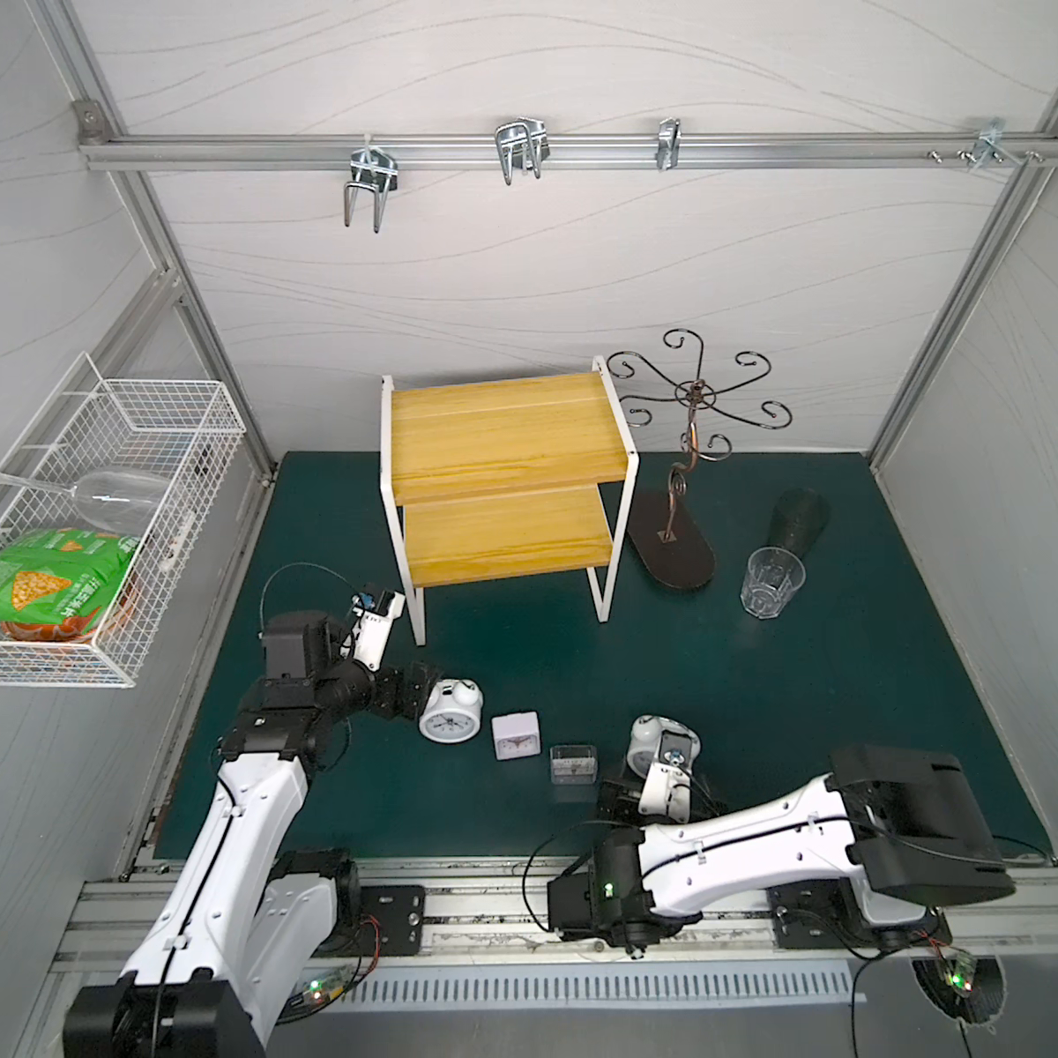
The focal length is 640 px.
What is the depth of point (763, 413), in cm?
84.9
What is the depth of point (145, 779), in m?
0.892
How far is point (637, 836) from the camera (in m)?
0.544
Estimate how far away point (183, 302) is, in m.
0.965
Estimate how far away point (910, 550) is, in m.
1.162
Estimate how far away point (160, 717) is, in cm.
92.0
